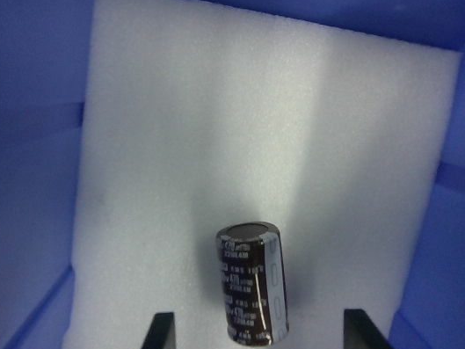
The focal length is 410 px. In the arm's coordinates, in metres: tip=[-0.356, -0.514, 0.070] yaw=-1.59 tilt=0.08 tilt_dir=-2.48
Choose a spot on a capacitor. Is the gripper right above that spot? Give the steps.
Capacitor: at (250, 253)
Going straight down, the gripper lands at: (250, 294)
Gap right in the picture ≈ 0.000 m
Gap up in the picture ≈ 0.020 m
Picture right, in the arm's axes = (cos(yaw), sin(yaw)) = (cos(-1.59), sin(-1.59)) = (-0.019, -1.000)
Picture up, in the arm's axes = (-sin(yaw), cos(yaw)) = (1.000, -0.019)
Move = gap right × picture right + gap up × picture up = 0.000 × (-0.019, -1.000) + 0.020 × (1.000, -0.019) = (0.020, 0.000) m
Target = tip + move = (-0.356, -0.514) + (0.020, 0.000) = (-0.336, -0.514) m
Distance to move = √(0.020² + 0.000²) = 0.02000 m
Lined up (within 0.02 m)? 0.02000 ≥ 0.02, so no
